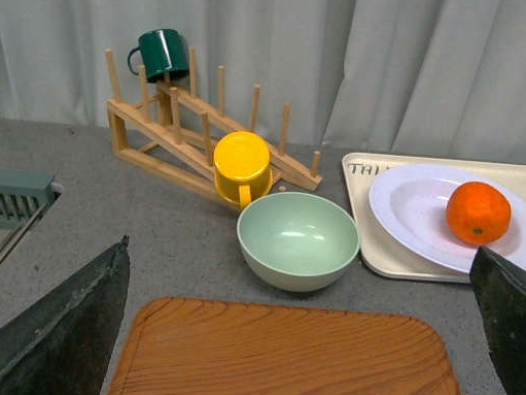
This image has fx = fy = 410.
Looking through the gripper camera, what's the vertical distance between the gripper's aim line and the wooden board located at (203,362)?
Down: 0.258 m.

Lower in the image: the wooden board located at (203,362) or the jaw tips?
The wooden board located at (203,362).

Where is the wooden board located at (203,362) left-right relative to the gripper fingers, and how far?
Left: 0.060 m.

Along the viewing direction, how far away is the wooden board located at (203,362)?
0.371 m.

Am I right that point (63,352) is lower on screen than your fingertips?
Yes.

